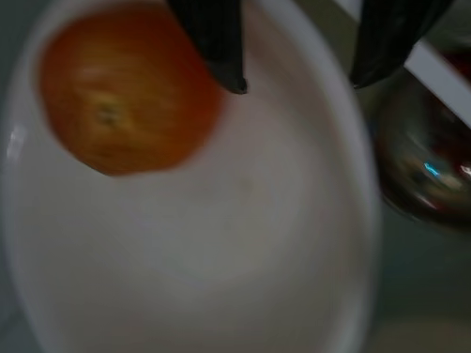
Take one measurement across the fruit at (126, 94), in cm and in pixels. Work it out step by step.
Actual size ≈ 5.9 cm
Opposite edges: (77, 19), (173, 166)
Size in the image = √((173 - 77)² + (166 - 19)²) = 176 px
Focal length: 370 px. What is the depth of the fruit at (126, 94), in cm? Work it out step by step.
Distance = focal length × actual size / size in the image = 370 × 5.9 / 176 = 12.4 cm
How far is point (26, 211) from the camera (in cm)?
18.1
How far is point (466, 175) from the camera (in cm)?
34.8
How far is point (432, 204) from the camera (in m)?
0.342
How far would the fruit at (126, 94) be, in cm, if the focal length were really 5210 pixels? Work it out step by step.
Distance = focal length × actual size / size in the image = 5210 × 5.9 / 176 = 174.7 cm
